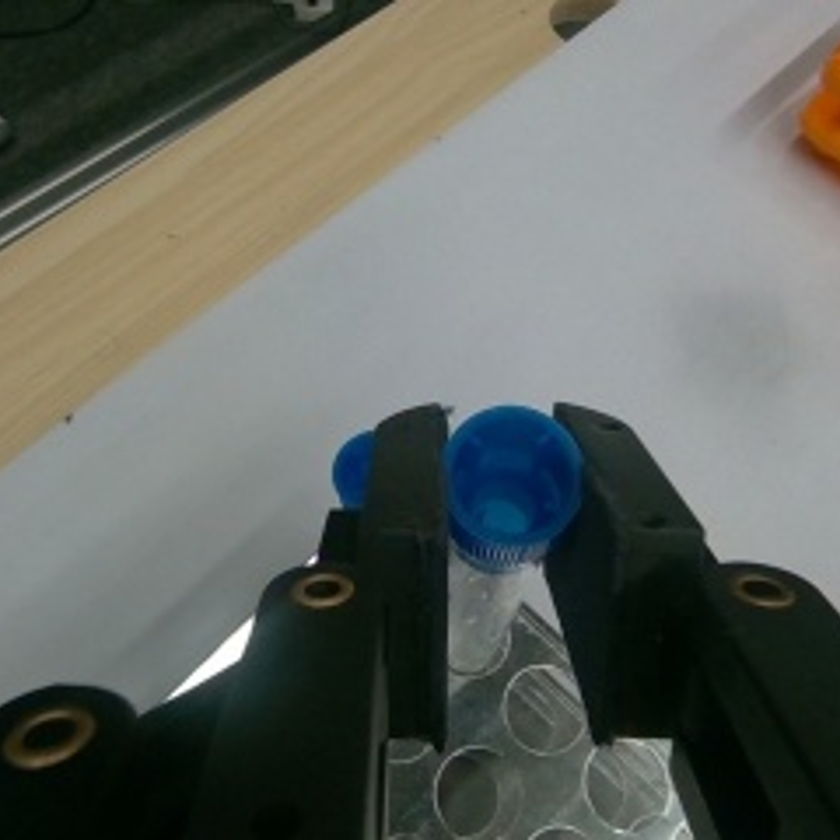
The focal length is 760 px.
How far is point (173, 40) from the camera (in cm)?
128.4
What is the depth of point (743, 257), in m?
0.328
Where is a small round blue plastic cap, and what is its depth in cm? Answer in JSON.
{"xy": [512, 456], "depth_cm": 9.5}
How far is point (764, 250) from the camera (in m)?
0.331
